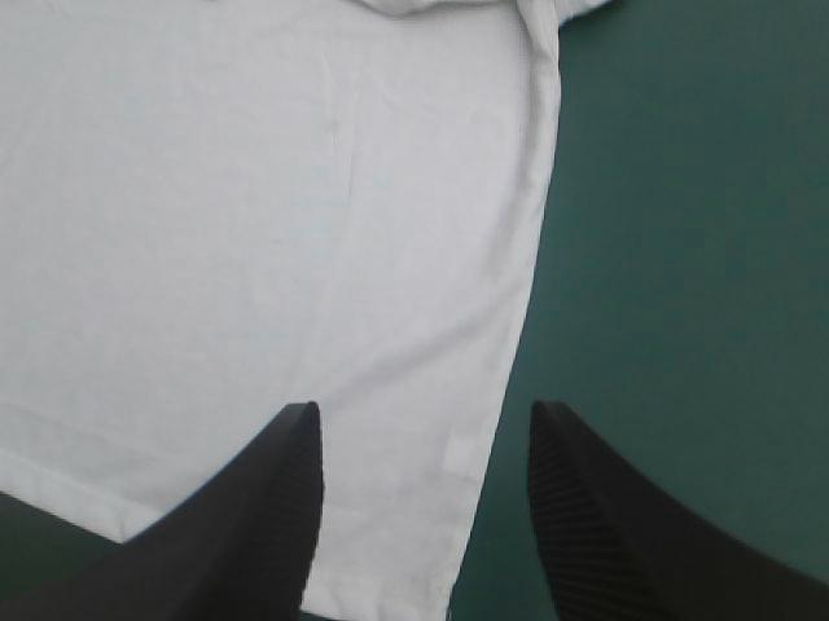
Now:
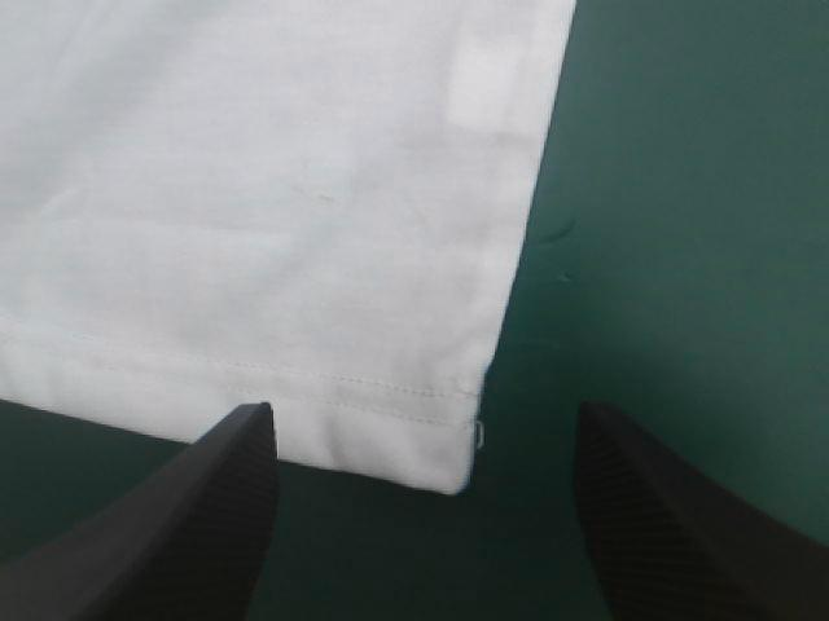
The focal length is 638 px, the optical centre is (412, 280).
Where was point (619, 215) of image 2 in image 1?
[523, 522]
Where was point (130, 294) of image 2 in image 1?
hidden
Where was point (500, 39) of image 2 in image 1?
[476, 438]
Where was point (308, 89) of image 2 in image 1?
[391, 447]
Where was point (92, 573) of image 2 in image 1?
on the gripper
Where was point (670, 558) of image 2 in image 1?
on the gripper
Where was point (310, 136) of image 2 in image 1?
[390, 469]
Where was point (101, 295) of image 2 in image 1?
hidden
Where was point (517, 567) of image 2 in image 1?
out of view
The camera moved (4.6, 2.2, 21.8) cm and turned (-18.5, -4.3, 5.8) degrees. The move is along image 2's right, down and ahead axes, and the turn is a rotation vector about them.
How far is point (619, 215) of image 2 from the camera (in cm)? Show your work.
In image 1: (523, 522)
Lens distortion: small
Corrected for the turn = (523, 522) rotated by (18.5, 4.3, -5.8) degrees = (578, 294)
Disparity in y = 294 − 215 = 79 px
Pixels from centre = 294 − 280 = 14 px
Depth = (focal length × move down − pixels from centre × move ahead) / disparity = (638 × 2.2 − 14 × 21.8) / 79 = (1403.6 − 305.2) / 79 = 1098.4 / 79 = 13.9 cm
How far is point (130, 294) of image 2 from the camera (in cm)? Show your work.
In image 1: hidden, so can't triangulate
Estimated depth ≈ 17.2 cm
